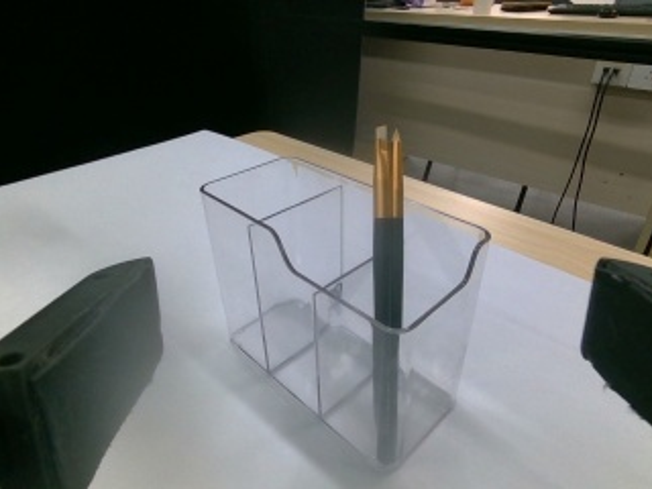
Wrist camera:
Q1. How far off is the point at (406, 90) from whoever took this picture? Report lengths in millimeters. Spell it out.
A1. One thousand six hundred six millimetres

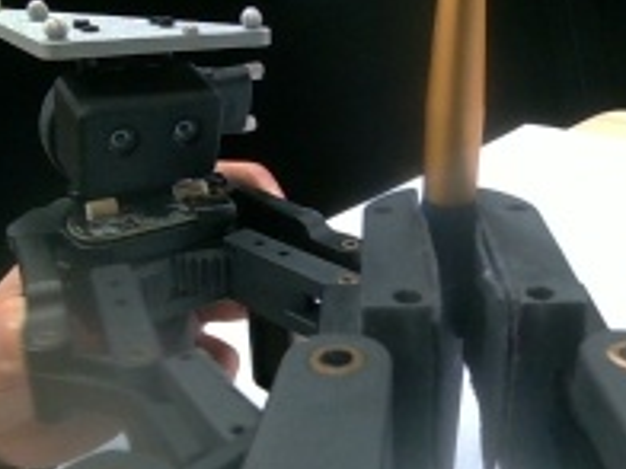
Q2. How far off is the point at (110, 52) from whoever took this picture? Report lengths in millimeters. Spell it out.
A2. Two hundred millimetres

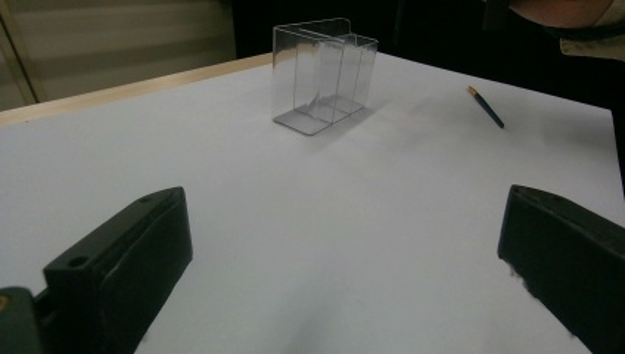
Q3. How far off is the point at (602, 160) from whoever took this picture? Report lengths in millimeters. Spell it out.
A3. Three hundred seventy-one millimetres

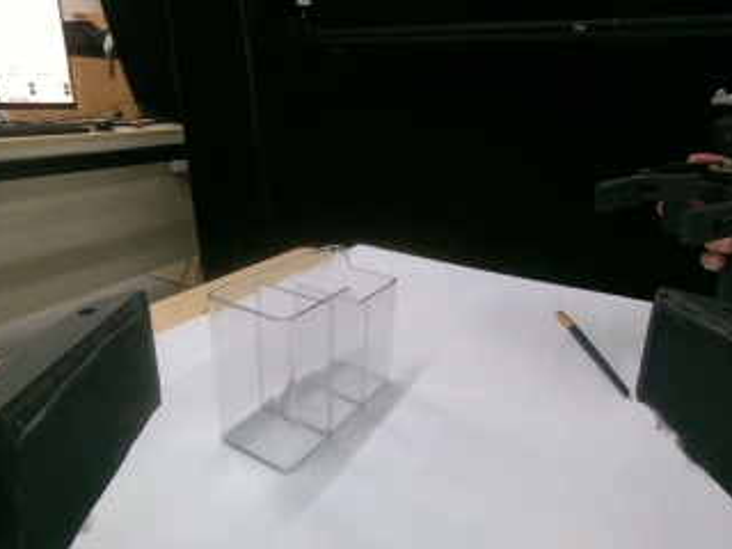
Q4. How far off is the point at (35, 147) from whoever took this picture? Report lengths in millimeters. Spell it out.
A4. One thousand sixty-eight millimetres

